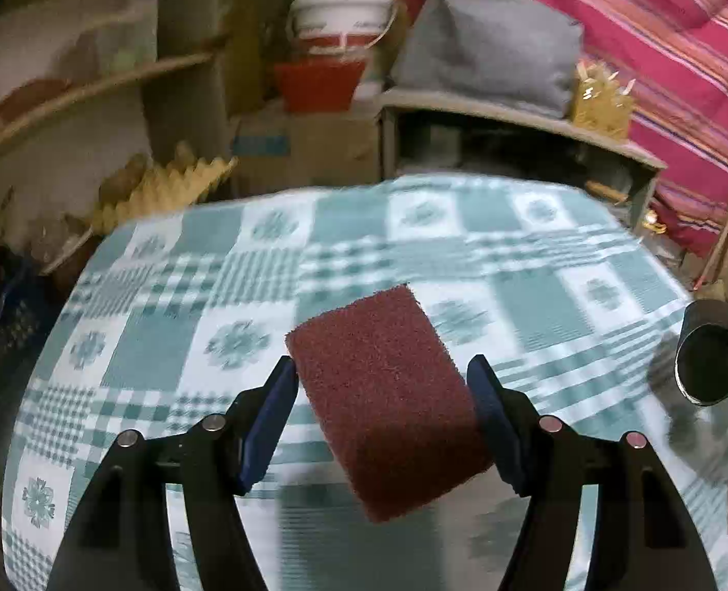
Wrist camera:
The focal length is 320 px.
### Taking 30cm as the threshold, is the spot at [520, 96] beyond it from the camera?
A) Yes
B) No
A) Yes

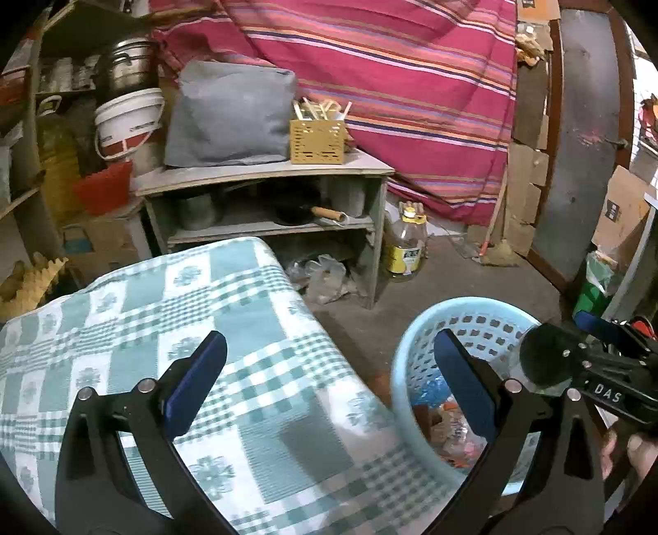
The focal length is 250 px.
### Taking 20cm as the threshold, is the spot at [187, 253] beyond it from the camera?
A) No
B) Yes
B) Yes

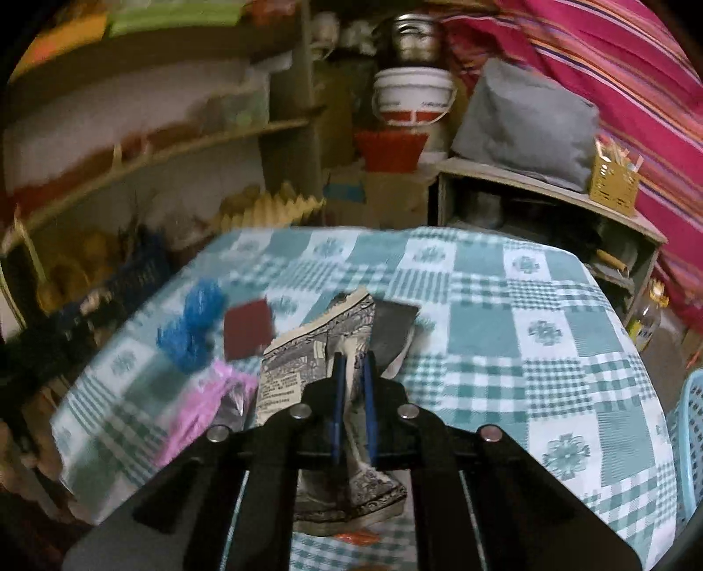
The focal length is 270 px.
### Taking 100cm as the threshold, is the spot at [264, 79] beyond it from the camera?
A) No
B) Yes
A) No

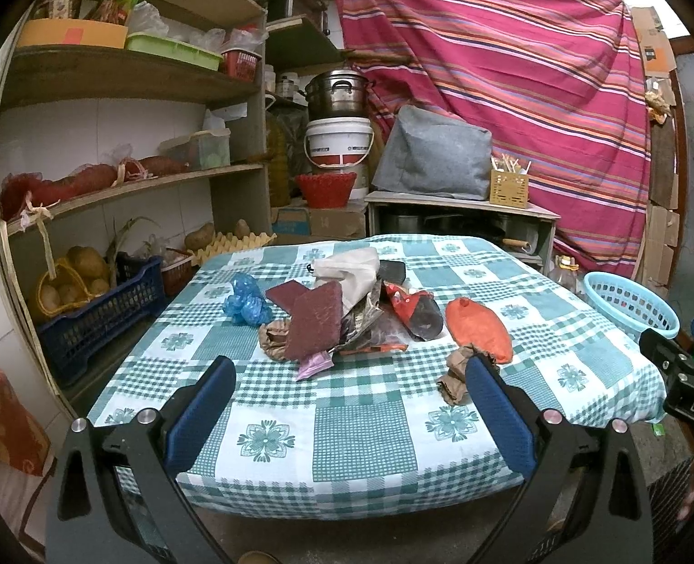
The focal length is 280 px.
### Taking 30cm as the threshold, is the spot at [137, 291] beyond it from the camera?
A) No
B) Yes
B) Yes

